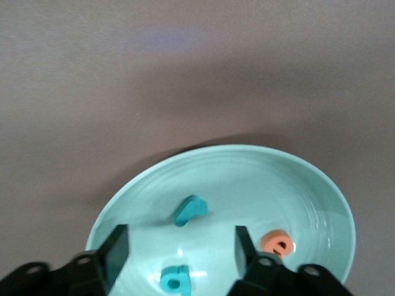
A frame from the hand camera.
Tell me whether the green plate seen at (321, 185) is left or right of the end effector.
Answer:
right
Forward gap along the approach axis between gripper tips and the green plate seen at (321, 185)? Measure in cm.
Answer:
0.7
